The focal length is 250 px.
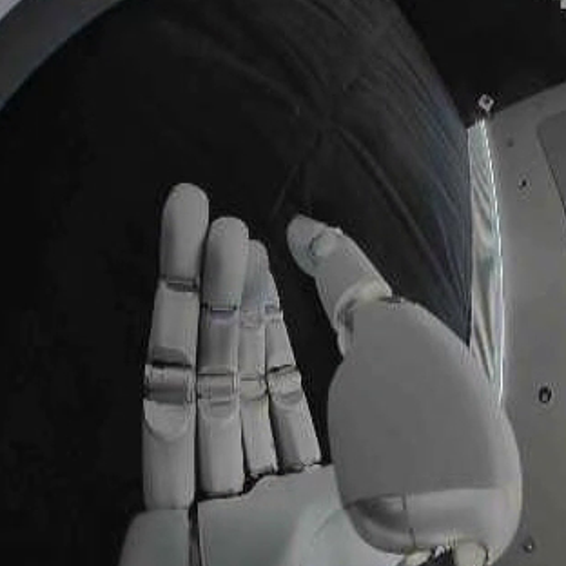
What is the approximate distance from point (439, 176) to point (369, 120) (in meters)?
0.701

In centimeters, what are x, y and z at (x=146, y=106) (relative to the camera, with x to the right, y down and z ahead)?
(-36.1, -37.1, 53.9)

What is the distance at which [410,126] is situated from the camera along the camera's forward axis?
1250 millimetres

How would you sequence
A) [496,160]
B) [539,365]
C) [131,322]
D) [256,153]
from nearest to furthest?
[131,322] → [256,153] → [539,365] → [496,160]

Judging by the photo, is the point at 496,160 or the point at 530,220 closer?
the point at 530,220

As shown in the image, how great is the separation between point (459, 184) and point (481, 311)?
0.853 metres

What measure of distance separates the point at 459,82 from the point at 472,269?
176.4 cm

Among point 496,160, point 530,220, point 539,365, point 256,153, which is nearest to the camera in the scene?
point 256,153

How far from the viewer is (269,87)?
0.749m

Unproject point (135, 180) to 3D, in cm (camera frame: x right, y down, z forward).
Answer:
(-33.8, -19.3, 49.9)

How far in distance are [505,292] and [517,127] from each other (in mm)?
1505

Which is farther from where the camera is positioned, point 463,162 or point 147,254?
point 463,162

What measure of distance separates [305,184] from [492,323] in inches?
57.03

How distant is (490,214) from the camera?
1565 millimetres

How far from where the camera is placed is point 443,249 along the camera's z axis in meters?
1.173

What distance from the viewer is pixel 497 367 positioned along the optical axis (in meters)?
1.123

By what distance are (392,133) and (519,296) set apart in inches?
49.35

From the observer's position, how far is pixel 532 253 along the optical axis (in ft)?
3.825

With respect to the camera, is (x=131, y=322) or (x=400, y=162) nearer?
(x=131, y=322)

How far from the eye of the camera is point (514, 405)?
0.952 metres

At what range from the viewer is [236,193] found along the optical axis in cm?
61.9

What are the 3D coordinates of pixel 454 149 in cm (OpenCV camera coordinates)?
(139.9, -97.3, 165.8)

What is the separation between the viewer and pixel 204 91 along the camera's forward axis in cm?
62.8
